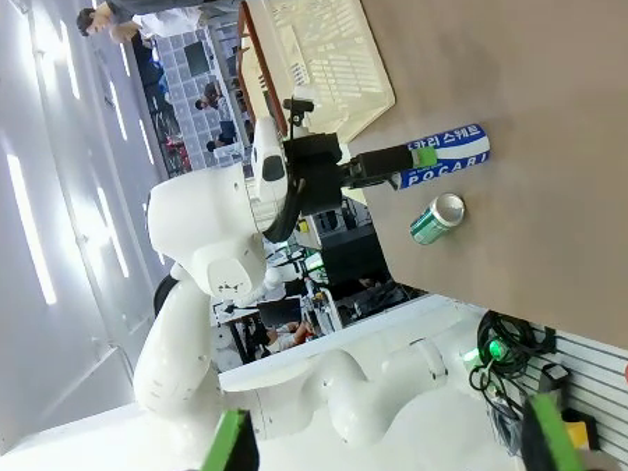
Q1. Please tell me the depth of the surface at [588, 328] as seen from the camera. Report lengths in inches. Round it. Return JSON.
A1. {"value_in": 19}

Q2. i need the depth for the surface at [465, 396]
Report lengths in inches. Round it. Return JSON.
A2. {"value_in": 80}

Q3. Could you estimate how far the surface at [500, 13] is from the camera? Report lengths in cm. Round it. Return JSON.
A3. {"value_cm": 47}

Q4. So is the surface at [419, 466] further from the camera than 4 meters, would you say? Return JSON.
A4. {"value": false}

